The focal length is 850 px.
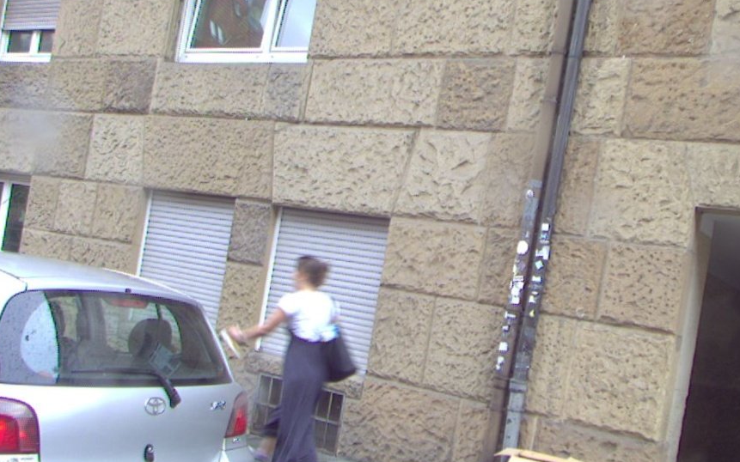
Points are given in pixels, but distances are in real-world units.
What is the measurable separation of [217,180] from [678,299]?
4.86 meters

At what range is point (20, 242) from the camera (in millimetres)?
10543

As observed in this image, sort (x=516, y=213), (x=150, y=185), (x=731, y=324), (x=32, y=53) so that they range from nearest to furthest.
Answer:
(x=516, y=213) < (x=150, y=185) < (x=731, y=324) < (x=32, y=53)

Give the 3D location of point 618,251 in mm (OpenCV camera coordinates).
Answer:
(1892, 146, 6338)

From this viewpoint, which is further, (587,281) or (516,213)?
(516,213)

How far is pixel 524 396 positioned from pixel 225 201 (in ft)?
13.1

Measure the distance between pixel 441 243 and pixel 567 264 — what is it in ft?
3.87

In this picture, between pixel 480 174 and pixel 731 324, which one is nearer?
pixel 480 174

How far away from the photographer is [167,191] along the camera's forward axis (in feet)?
30.7

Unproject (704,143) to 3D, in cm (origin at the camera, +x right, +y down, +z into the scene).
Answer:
(246, -62, 614)

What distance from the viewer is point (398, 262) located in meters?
7.47

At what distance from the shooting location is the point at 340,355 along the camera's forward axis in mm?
5988

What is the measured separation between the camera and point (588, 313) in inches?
251

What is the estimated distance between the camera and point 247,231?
8552mm

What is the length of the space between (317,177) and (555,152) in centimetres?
238

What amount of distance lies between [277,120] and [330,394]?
3.41 meters

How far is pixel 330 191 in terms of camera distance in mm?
8010

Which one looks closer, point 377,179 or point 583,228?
point 583,228

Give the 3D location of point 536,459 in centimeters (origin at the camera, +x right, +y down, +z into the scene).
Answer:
(127, 167, 625)

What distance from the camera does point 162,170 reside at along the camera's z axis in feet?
30.8

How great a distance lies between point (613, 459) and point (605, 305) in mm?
1121

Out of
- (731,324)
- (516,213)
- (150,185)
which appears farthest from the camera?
(731,324)

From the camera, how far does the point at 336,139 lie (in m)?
8.06
